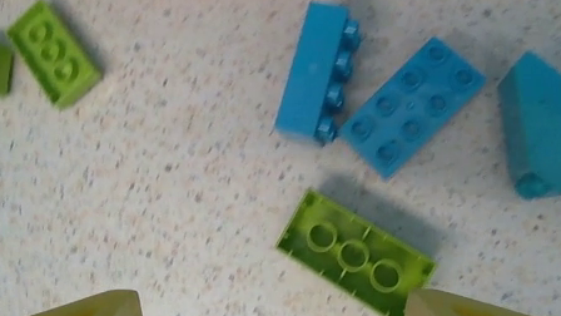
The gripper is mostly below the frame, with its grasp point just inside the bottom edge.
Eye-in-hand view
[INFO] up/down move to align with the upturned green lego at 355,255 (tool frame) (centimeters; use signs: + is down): 7.2
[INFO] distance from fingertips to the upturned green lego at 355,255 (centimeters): 13.0
